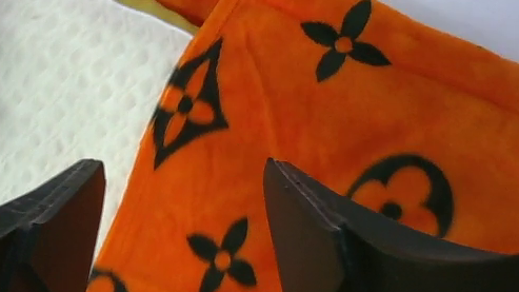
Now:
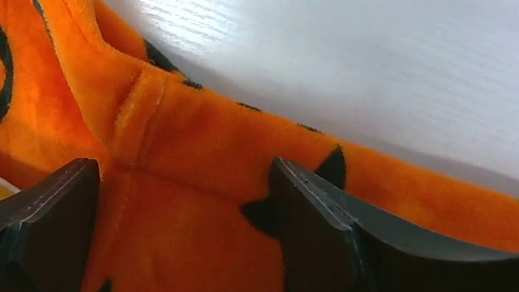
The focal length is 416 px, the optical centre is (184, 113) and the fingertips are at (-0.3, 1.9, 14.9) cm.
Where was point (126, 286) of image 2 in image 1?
[230, 43]
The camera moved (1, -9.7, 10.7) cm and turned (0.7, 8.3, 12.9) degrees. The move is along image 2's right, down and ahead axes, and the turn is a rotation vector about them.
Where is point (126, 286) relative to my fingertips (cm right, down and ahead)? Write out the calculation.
In image 1: (230, 43)
Lens distortion: small
Corrected for the turn = (230, 43) rotated by (-0.7, -8.3, -12.9) degrees = (154, 47)
Parallax in y = 47 - 286 = -239 px
Pixels from centre = 47 - 113 = -66 px
Depth = (focal length × move down - pixels from centre × move ahead) / parallax = (416 × (-9.7) - (-66) × 10.7) / (-239) = (-4035.2 - (-706.2)) / (-239) = -3329 / (-239) = 13.9 cm
Right of the camera = (x - centre x) × depth / focal length = (126 - 184) × 13.9 / 416 = -1.9 cm
Down from the camera = (y - centre y) × depth / focal length = (286 - 113) × 13.9 / 416 = 5.8 cm
From the fingertips = (right, down, depth) - fingertips = (-1.9, 5.8, 13.9) - (-0.3, 1.9, 14.9) = (-1.6, 3.9, -1.0) cm
Between the fingers? maybe
